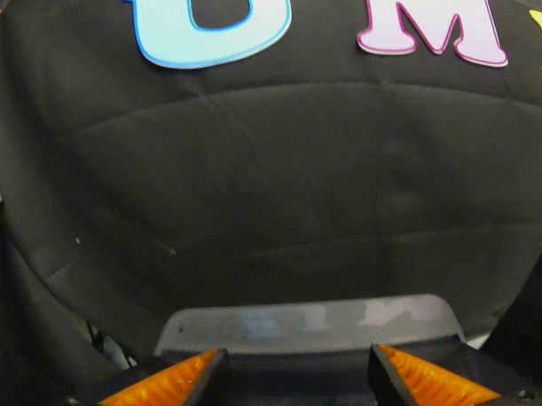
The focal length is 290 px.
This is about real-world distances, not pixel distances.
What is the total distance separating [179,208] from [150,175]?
0.252 ft

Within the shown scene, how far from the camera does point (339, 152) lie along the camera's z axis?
1.305 feet

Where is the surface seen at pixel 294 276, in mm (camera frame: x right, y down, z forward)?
(39, 146, 482)

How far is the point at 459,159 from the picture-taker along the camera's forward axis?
0.388 m

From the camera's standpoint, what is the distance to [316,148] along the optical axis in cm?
39.7

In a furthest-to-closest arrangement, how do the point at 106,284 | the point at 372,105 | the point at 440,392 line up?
the point at 106,284 → the point at 372,105 → the point at 440,392

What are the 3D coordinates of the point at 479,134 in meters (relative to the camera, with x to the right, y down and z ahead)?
(0.336, -0.143, 0.366)

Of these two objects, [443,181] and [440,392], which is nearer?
[440,392]

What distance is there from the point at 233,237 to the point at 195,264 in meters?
0.097

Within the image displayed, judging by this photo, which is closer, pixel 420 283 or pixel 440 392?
pixel 440 392

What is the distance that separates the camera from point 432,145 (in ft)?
1.261

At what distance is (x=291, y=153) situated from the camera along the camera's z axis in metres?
0.401

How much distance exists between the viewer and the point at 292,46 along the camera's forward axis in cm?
33.6

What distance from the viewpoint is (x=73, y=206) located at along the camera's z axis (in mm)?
439

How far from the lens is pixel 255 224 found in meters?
0.447

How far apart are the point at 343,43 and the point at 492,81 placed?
262 millimetres

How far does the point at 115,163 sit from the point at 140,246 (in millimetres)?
173
